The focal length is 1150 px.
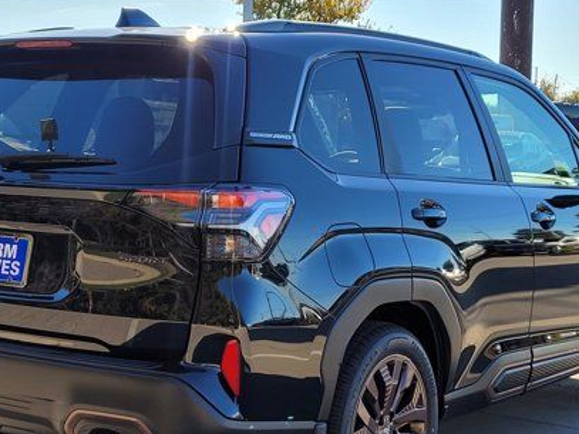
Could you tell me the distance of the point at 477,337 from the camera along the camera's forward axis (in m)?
4.80

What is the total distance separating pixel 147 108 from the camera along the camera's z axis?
3848 mm

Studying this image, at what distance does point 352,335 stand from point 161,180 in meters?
0.88

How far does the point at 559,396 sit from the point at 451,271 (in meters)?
2.57

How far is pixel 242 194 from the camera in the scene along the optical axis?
11.9 ft

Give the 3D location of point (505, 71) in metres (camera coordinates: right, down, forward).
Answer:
(1.03, -0.69, 5.54)

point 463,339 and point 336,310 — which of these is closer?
point 336,310

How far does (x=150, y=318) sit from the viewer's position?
3.60 m

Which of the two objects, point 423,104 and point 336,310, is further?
point 423,104

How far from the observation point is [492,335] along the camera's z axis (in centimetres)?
492

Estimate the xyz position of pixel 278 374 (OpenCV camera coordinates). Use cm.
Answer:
(-4, 51, 371)

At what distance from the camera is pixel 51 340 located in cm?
374

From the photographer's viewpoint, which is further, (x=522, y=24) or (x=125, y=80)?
(x=522, y=24)

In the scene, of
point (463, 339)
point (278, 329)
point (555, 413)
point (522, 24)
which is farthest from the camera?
point (522, 24)

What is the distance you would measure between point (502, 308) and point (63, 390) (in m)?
2.12

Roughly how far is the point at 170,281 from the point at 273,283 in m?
0.33

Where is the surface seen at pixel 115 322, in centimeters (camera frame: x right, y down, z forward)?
(-55, 33, 364)

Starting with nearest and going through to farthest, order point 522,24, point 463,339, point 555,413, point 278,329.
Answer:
point 278,329 → point 463,339 → point 555,413 → point 522,24

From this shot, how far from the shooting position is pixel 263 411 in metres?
3.69

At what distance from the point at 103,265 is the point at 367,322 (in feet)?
3.46

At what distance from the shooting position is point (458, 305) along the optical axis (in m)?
4.62

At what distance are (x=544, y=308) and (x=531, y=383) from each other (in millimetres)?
354

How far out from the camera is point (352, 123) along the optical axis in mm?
4343
